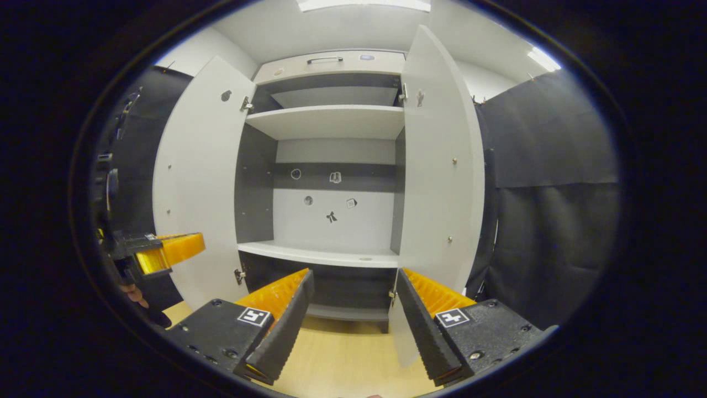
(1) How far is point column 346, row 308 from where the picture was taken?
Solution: About 53.0 centimeters.
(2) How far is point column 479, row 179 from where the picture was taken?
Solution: About 13.5 centimeters.
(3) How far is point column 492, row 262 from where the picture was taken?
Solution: About 85.8 centimeters.
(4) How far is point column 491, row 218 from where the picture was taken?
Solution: About 86.3 centimeters.
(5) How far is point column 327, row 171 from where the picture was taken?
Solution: About 69.9 centimeters.
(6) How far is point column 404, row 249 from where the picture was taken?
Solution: About 38.0 centimeters.
